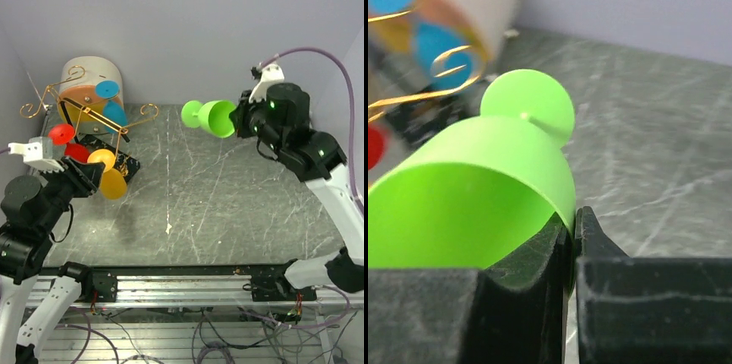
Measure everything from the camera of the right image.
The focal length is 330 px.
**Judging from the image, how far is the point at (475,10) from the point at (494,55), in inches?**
3.8 in.

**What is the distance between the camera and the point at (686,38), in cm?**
59.9 cm.

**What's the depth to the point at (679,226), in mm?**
530 mm.

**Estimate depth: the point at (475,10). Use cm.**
54.7 cm.

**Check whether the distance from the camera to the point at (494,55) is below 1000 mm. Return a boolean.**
True

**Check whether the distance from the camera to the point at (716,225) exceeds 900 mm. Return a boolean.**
False

